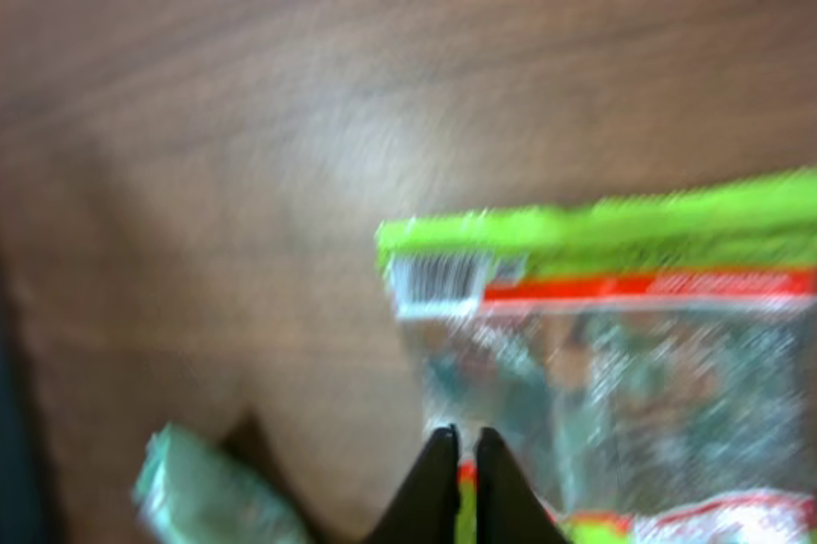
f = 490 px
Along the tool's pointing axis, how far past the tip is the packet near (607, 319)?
7.2 cm
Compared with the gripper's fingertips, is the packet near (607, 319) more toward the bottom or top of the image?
Top
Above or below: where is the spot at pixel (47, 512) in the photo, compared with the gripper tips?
Below
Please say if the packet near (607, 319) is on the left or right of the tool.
Right
